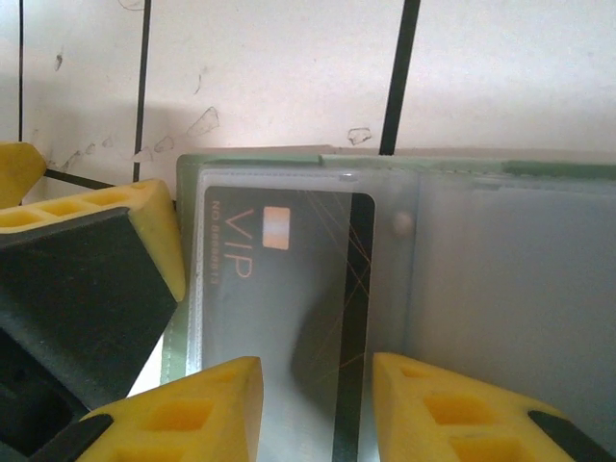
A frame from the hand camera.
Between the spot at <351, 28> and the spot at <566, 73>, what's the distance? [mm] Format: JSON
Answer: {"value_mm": 50}
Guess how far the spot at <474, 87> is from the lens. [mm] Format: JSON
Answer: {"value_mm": 82}
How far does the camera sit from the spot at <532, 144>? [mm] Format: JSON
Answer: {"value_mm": 77}
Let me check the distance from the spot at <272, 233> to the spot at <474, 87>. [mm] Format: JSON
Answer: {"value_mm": 62}
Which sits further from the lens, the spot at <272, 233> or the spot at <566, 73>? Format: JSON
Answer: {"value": "spot at <272, 233>"}
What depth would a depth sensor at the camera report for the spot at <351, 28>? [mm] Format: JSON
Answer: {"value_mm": 96}
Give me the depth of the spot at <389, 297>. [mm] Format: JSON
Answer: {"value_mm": 92}
